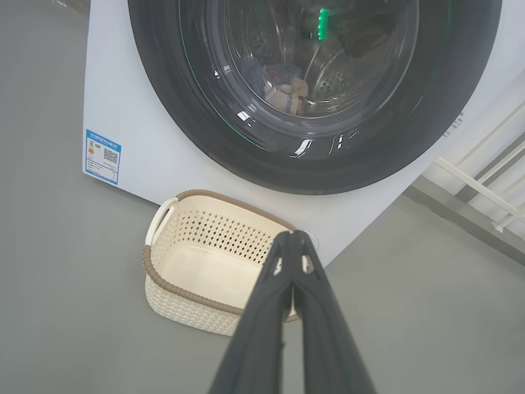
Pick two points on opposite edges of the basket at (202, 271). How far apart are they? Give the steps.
True span ≈ 23.2 cm
Opposite edges: (179, 322), (235, 200)
Span in pixels = √((235 − 179)² + (322 − 200)²) = 134 px
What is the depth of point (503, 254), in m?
1.569
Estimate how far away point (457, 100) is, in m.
0.361
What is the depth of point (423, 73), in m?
0.362
